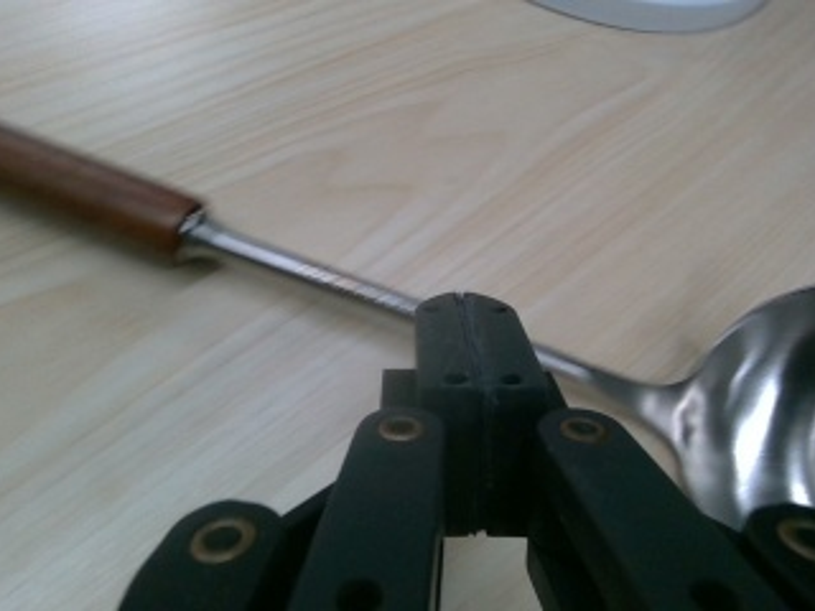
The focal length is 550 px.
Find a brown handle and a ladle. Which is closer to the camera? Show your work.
Brown handle: at (95, 192), depth ≈ 13.2 cm
Ladle: at (765, 451), depth ≈ 10.8 cm
Depths: 10.8 < 13.2
Closer: ladle
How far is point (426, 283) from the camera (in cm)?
15.1
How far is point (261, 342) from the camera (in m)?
0.136
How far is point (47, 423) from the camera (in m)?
0.120
